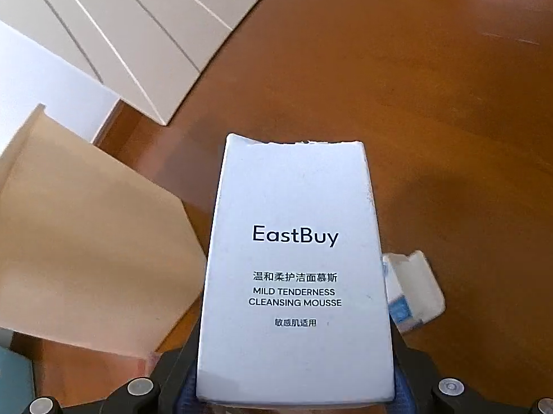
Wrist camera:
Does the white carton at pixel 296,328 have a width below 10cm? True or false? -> true
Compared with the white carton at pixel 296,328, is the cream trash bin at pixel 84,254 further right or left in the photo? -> left
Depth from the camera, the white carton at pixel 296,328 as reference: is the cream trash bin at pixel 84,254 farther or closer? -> farther
